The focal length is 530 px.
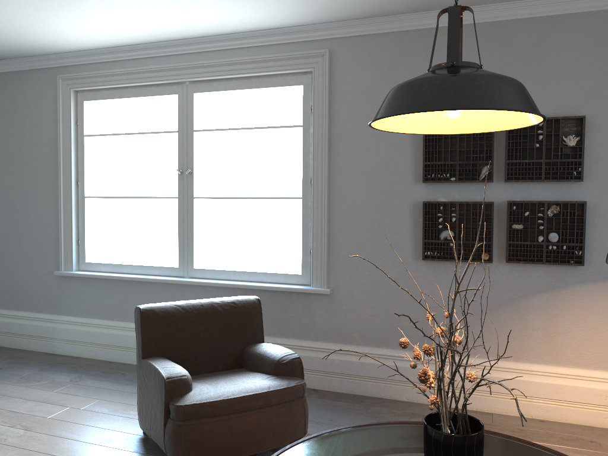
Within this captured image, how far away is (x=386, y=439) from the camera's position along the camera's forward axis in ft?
6.89

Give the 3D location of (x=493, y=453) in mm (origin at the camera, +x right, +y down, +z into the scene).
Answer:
(713, 862, 1985)

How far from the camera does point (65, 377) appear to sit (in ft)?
13.9

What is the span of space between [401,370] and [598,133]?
2054 millimetres

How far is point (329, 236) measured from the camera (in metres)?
3.99

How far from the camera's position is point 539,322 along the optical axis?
3.51 metres

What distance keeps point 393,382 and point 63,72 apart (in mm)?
3929

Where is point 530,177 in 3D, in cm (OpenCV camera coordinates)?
(150, -31, 349)

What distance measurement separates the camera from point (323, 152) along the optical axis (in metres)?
3.95

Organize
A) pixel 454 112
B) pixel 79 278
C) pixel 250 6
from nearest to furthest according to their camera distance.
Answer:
pixel 454 112, pixel 250 6, pixel 79 278

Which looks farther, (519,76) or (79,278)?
(79,278)

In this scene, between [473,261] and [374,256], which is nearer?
[473,261]

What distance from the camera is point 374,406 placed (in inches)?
145

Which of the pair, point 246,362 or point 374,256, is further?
point 374,256

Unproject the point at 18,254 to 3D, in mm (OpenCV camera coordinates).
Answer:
(-2751, 287, 5067)

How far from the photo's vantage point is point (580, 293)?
135 inches

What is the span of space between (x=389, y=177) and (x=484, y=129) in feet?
6.78

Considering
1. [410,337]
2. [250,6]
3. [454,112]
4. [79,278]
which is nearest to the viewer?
[454,112]

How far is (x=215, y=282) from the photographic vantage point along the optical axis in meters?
4.27

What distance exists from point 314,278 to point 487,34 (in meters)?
2.11

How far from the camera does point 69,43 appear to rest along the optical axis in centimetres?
440

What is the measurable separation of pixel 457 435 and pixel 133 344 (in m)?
3.65

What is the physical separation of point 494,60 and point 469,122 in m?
2.07
